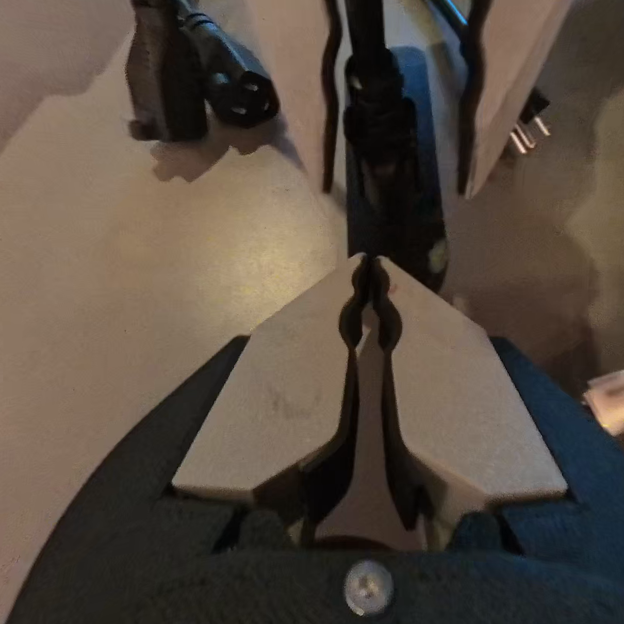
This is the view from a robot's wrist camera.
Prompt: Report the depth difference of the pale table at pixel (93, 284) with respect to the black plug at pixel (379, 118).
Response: ~82 millimetres

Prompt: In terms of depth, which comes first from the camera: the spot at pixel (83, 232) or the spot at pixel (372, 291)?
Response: The spot at pixel (372, 291)

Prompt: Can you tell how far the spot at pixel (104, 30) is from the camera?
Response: ~243 millimetres

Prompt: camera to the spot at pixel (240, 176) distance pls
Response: ~203 millimetres

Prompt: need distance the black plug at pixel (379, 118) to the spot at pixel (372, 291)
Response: ~50 millimetres

